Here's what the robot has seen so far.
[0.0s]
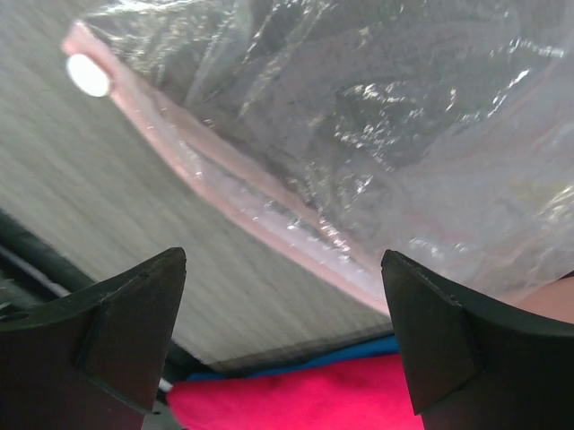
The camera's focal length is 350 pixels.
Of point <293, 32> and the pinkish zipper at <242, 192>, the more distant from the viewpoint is the pinkish zipper at <242, 192>.
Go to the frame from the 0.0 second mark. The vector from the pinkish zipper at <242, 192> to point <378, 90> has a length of eight centimetres.
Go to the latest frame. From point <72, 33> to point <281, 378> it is twenty-four centimetres.
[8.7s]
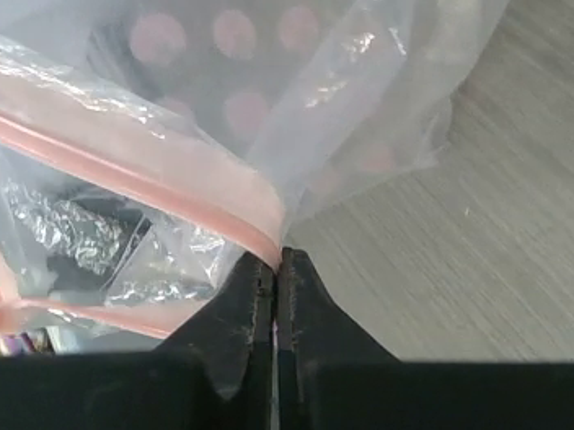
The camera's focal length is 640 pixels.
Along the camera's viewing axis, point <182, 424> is four centimetres out.
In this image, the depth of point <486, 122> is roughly thirty-five centimetres.
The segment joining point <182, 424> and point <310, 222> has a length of forty-six centimetres.
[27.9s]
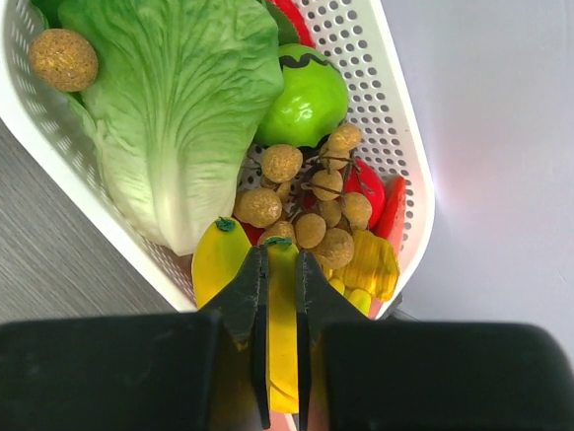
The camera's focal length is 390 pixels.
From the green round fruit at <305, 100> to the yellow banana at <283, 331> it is seventeen centimetres.
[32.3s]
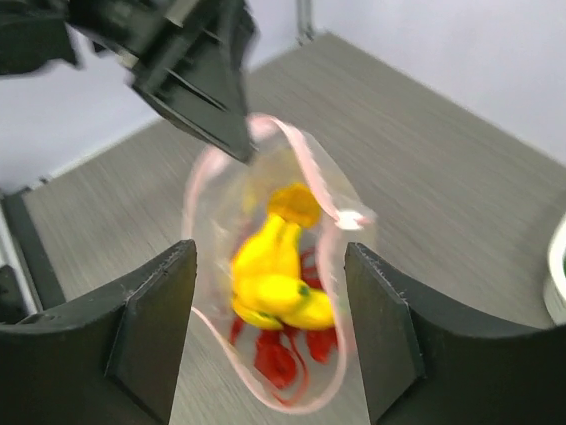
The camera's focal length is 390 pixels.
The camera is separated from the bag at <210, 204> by twenty-seven centimetres.
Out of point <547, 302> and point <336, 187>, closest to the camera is point <336, 187>.
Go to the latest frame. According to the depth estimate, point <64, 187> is sixty-seven centimetres from the camera.
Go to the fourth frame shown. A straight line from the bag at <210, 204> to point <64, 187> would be fifty-one centimetres long.
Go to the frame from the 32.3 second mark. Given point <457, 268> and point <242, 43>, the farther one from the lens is point <457, 268>.
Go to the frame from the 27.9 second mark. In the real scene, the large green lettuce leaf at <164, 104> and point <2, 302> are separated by eighteen centimetres, point to point.
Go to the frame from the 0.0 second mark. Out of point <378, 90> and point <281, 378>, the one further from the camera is point <281, 378>.
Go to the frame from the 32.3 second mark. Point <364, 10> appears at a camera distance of seventy-four centimetres.
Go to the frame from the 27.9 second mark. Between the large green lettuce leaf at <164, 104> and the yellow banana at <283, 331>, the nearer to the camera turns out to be the yellow banana.
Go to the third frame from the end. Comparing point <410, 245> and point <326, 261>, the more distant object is point <326, 261>.
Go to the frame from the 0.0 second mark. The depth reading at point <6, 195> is seventeen centimetres.
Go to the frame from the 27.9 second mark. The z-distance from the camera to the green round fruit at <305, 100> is twenty-six centimetres.
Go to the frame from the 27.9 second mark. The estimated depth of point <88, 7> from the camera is nineteen centimetres.
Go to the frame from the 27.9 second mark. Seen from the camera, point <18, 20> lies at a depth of eighteen centimetres.
